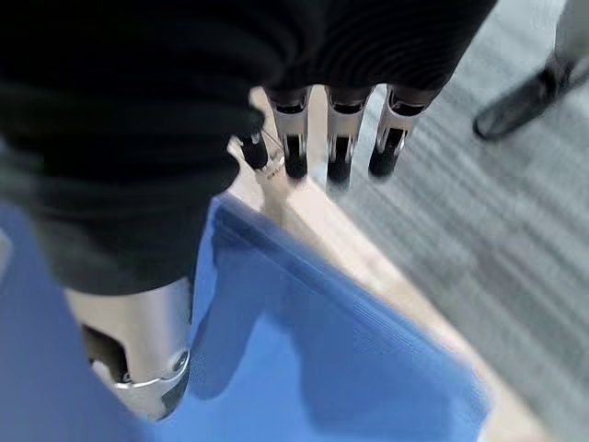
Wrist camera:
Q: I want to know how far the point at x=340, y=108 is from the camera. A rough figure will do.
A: About 123mm
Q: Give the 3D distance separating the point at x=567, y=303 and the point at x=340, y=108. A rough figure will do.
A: About 596mm
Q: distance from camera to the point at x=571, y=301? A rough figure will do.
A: About 479mm
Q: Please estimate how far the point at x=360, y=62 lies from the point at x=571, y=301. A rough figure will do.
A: About 621mm
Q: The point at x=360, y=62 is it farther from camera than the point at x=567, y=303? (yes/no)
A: No
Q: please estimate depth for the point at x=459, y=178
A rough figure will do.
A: About 551mm
